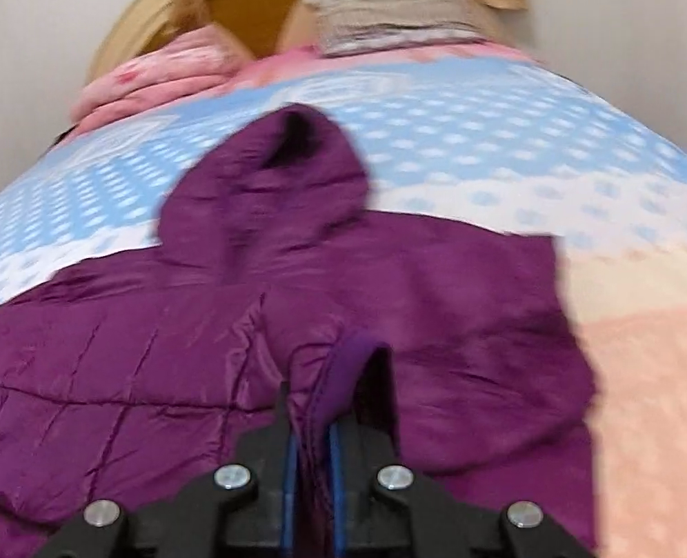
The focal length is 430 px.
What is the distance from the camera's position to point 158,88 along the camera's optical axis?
1158 millimetres

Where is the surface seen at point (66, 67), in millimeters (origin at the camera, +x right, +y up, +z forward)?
(-1303, 1034, 1529)

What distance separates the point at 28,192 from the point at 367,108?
79.9 cm

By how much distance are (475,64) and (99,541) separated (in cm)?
108.2

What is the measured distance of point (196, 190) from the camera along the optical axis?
451 mm

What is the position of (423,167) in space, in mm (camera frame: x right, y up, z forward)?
(94, 130, 477)

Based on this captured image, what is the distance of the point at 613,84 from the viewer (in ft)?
4.775

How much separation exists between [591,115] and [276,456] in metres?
0.713

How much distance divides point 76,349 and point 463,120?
57.9 centimetres

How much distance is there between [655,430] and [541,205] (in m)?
0.252

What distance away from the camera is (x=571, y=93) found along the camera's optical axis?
0.681 metres

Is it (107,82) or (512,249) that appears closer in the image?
(512,249)

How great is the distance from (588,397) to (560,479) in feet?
0.161

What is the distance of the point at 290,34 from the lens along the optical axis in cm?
145.7

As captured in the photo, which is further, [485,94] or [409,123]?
[485,94]

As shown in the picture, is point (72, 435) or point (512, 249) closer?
point (72, 435)

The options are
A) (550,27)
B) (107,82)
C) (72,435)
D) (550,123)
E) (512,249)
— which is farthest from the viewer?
(550,27)

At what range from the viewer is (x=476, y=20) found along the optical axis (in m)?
1.269

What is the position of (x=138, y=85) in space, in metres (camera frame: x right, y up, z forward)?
(-0.647, 0.632, 1.147)

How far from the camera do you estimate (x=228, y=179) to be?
0.469 metres

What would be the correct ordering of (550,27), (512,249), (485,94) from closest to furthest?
(512,249) < (485,94) < (550,27)

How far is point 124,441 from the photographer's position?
0.572ft

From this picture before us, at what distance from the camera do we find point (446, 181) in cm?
44.4
